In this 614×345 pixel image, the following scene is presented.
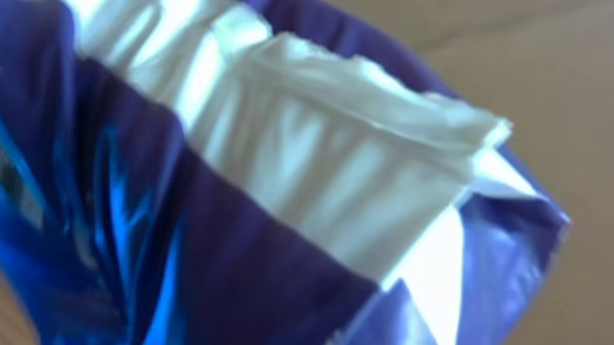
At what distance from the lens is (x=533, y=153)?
246 mm

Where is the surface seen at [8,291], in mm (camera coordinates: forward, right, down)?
(244, -156, 62)

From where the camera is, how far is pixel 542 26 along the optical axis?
0.213 m

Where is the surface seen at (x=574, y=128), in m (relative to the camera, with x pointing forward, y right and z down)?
(0.240, 0.127, -0.021)

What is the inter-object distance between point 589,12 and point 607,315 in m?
0.194

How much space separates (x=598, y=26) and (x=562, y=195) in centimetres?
8.7

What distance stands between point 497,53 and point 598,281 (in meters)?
0.162

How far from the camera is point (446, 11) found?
20.8 centimetres

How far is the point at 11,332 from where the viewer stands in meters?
0.237

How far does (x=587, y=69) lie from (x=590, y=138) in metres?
0.037

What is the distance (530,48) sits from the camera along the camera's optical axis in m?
0.218

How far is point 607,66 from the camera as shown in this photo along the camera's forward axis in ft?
0.739

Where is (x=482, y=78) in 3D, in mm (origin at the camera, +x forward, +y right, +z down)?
(224, 79, -43)

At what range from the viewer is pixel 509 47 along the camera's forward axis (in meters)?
0.217

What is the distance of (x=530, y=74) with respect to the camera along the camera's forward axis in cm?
22.4

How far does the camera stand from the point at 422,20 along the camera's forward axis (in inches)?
8.22
